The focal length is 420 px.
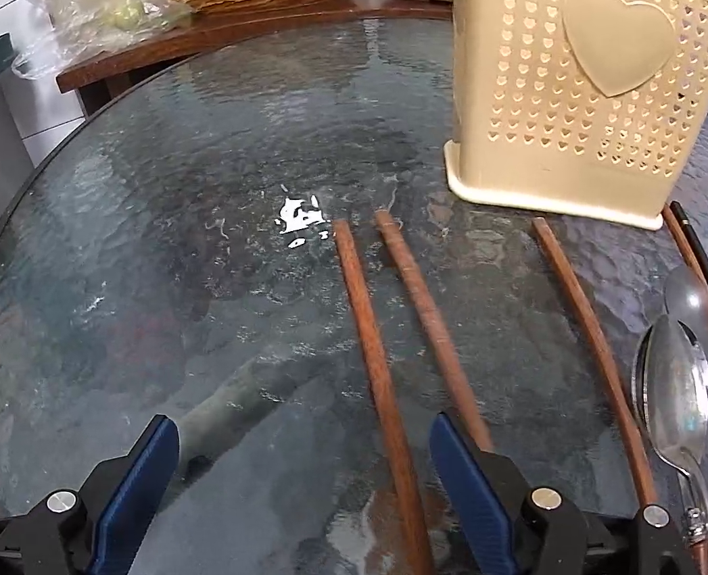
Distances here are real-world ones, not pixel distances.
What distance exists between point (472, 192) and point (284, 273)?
0.10 metres

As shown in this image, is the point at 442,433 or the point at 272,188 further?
the point at 272,188

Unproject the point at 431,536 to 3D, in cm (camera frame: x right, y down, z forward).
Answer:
(2.5, 7.2, 10.4)

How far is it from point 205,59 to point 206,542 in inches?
19.50

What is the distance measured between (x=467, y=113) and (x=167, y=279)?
15.8cm

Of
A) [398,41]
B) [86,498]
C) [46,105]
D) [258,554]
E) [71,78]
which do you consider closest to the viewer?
[86,498]

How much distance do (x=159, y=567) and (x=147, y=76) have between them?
2.491ft

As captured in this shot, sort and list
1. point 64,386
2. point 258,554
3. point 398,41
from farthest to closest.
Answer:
point 398,41 → point 64,386 → point 258,554

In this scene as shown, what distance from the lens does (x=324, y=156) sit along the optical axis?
9.45 inches

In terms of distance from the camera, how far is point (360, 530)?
0.11 m

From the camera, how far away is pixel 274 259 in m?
0.18

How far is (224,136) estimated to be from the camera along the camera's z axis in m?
0.27

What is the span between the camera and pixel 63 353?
0.485ft

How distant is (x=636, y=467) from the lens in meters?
0.11

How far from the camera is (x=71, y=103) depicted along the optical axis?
61.5 cm

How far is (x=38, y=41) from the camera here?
1.581ft

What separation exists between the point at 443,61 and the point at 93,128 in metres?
0.35

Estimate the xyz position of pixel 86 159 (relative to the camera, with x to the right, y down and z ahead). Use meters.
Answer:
(-0.206, -0.105, 0.267)

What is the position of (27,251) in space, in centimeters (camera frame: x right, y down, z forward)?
(-19.8, -2.5, 19.6)

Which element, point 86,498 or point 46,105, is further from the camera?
point 46,105

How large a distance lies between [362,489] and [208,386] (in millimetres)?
65

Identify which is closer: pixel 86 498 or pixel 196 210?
pixel 86 498

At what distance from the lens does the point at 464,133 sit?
0.605ft
